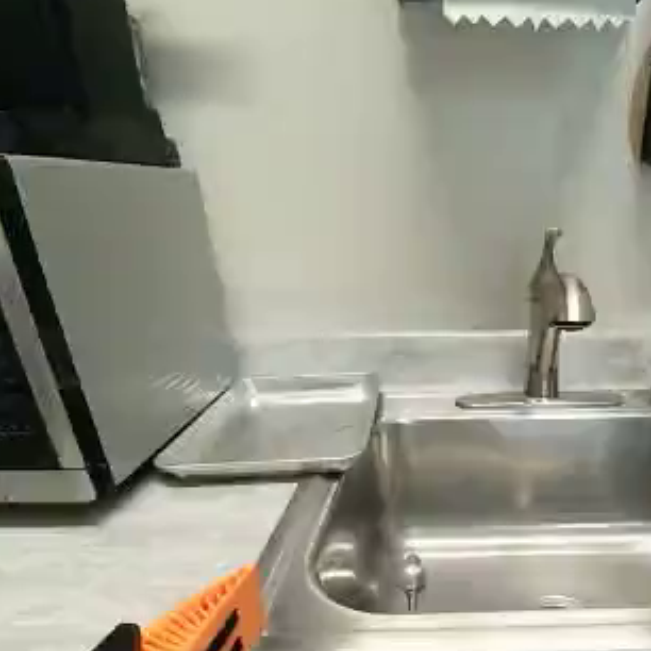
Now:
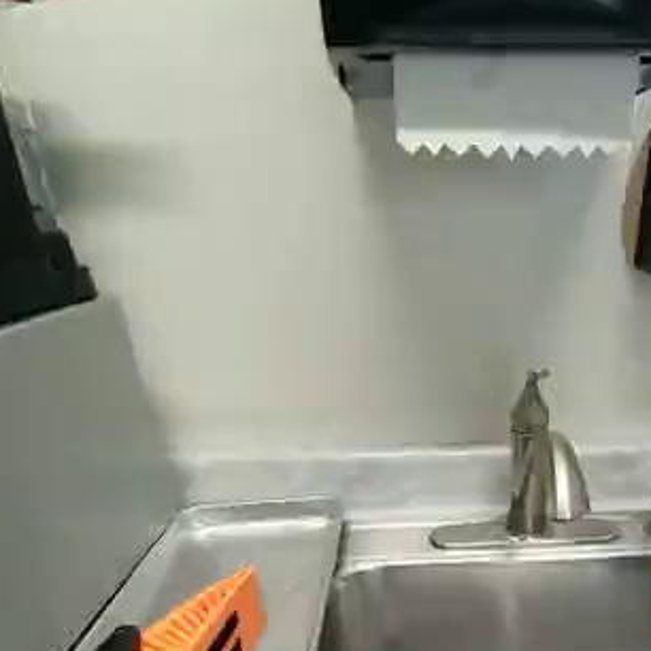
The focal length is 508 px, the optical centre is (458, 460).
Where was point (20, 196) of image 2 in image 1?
[133, 61]
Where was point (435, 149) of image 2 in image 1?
[473, 20]
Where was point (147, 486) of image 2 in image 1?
[213, 347]
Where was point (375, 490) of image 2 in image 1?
[407, 369]
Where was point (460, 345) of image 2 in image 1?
[485, 233]
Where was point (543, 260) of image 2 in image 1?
[560, 154]
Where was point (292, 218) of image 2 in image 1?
[344, 110]
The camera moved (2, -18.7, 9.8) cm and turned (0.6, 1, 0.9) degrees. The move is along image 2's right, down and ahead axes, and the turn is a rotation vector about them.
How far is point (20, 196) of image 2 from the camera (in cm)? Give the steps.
Same point in image 1: (133, 61)
Lens distortion: too large to triangulate
Estimated depth ≈ 45.2 cm
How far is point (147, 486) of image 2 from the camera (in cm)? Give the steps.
Same point in image 1: (213, 347)
Lens distortion: small
With the camera's turn undone = (213, 347) rotated by (-0.6, -1, -0.9) degrees = (201, 356)
Shift in y = 356 - 486 = -130 px
Pixels from centre = 356 - 460 = -104 px
Depth = (focal length × move down - pixels from centre × move ahead) / shift = (508 × (-18.7) - (-104) × 9.8) / (-130) = (-9499.6 - (-1019.2)) / (-130) = -8480.4 / (-130) = 65.2 cm
